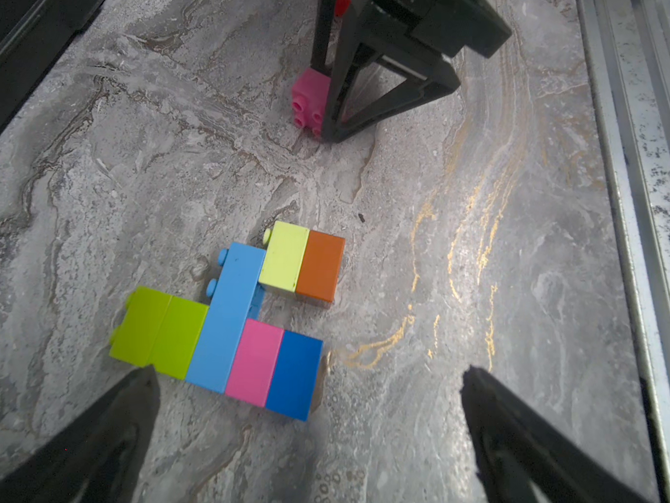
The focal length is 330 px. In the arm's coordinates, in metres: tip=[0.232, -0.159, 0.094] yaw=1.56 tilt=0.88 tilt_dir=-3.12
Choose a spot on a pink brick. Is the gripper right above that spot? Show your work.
Pink brick: at (259, 344)
Spot straight below the gripper: (314, 377)
Error right in the picture ≈ -0.025 m
Error up in the picture ≈ 0.013 m
Picture right, in the arm's axes = (cos(yaw), sin(yaw)) = (cos(1.56), sin(1.56)) = (0.011, 1.000)
Picture up, in the arm's axes = (-sin(yaw), cos(yaw)) = (-1.000, 0.011)
Move = error right * picture right + error up * picture up = -0.025 * (0.011, 1.000) + 0.013 * (-1.000, 0.011) = (-0.013, -0.025) m
Goal = tip + move = (0.232, -0.159) + (-0.013, -0.025) = (0.219, -0.184) m
Length of the move = sqrt((-0.013)^2 + (-0.025)^2) = 0.028 m
Lined up (within 0.02 m)? 0.028 >= 0.02, so no
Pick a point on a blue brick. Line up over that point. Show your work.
Blue brick: at (211, 366)
Spot straight below the gripper: (314, 377)
Error right in the picture ≈ -0.047 m
Error up in the picture ≈ 0.003 m
Picture right, in the arm's axes = (cos(yaw), sin(yaw)) = (cos(1.56), sin(1.56)) = (0.011, 1.000)
Picture up, in the arm's axes = (-sin(yaw), cos(yaw)) = (-1.000, 0.011)
Move = error right * picture right + error up * picture up = -0.047 * (0.011, 1.000) + 0.003 * (-1.000, 0.011) = (-0.004, -0.047) m
Goal = tip + move = (0.232, -0.159) + (-0.004, -0.047) = (0.228, -0.206) m
Length of the move = sqrt((-0.004)^2 + (-0.047)^2) = 0.047 m
Lined up before the move (within 0.02 m)? 0.047 >= 0.02, so no
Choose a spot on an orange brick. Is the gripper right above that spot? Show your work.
Orange brick: at (321, 264)
Spot straight below the gripper: (314, 377)
Error right in the picture ≈ 0.004 m
Error up in the picture ≈ 0.047 m
Picture right, in the arm's axes = (cos(yaw), sin(yaw)) = (cos(1.56), sin(1.56)) = (0.011, 1.000)
Picture up, in the arm's axes = (-sin(yaw), cos(yaw)) = (-1.000, 0.011)
Move = error right * picture right + error up * picture up = 0.004 * (0.011, 1.000) + 0.047 * (-1.000, 0.011) = (-0.047, 0.005) m
Goal = tip + move = (0.232, -0.159) + (-0.047, 0.005) = (0.185, -0.154) m
Length of the move = sqrt((-0.047)^2 + 0.005^2) = 0.047 m
Lined up (within 0.02 m)? 0.047 >= 0.02, so no
